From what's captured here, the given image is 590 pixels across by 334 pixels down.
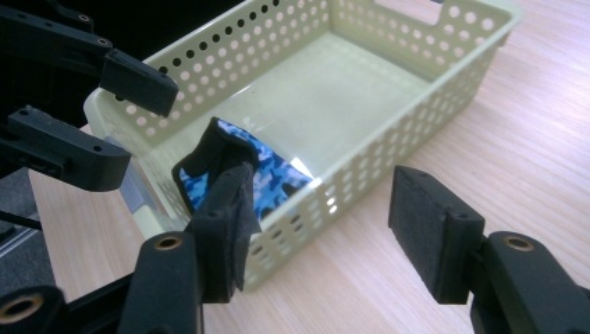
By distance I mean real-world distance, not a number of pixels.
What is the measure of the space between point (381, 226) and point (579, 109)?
0.20 metres

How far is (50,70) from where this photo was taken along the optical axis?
0.521ft

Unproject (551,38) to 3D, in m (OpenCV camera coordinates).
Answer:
(0.256, -0.128, 0.299)

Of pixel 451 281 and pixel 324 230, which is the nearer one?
pixel 451 281

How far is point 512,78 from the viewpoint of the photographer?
28.2 centimetres

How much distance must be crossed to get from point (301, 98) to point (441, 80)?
157 millimetres

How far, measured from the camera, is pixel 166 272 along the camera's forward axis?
2.29 inches

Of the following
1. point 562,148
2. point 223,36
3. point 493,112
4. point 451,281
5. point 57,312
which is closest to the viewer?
point 57,312

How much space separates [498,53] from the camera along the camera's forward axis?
0.990 ft

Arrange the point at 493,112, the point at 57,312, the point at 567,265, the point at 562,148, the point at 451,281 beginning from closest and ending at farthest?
the point at 57,312
the point at 451,281
the point at 567,265
the point at 562,148
the point at 493,112

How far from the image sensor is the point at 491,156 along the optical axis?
245 millimetres

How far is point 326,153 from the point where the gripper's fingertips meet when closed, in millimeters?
168

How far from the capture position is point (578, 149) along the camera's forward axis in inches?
9.23

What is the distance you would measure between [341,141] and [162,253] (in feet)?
0.77

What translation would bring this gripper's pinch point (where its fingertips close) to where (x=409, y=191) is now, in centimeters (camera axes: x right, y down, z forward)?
(2.5, 0.1, -2.3)

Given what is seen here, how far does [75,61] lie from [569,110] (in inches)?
14.20

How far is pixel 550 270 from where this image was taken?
0.189 ft

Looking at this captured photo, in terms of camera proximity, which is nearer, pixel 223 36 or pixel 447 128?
pixel 447 128

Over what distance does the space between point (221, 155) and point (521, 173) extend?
0.788 feet

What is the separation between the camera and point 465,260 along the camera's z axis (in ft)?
0.23

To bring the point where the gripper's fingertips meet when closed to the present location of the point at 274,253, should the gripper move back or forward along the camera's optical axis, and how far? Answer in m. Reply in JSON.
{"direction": "forward", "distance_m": 0.091}

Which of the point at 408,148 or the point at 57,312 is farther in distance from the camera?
the point at 408,148

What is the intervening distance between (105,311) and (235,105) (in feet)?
0.96

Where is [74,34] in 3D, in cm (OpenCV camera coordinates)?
(-11.4, -6.9, 15.6)

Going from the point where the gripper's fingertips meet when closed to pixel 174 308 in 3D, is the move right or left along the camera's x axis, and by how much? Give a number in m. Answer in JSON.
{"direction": "left", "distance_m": 0.029}

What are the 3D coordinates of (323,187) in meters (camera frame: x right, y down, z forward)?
(0.018, 0.012, 0.183)

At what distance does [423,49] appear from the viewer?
0.29 m
